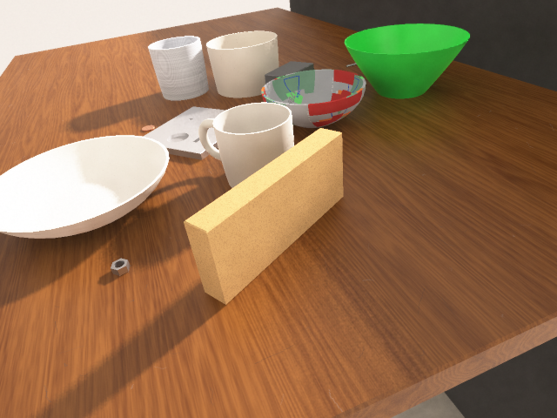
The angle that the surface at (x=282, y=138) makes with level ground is 89°.
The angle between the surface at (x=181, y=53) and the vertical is 0°.
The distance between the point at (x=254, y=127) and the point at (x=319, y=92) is 17.6 cm.
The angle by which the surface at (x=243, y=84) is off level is 87°.
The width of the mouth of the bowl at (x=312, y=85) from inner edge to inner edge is 12.9 cm.
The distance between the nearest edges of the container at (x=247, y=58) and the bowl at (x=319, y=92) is 7.5 cm.
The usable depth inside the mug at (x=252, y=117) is 6.5 cm.
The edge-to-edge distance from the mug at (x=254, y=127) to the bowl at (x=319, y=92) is 4.9 cm.
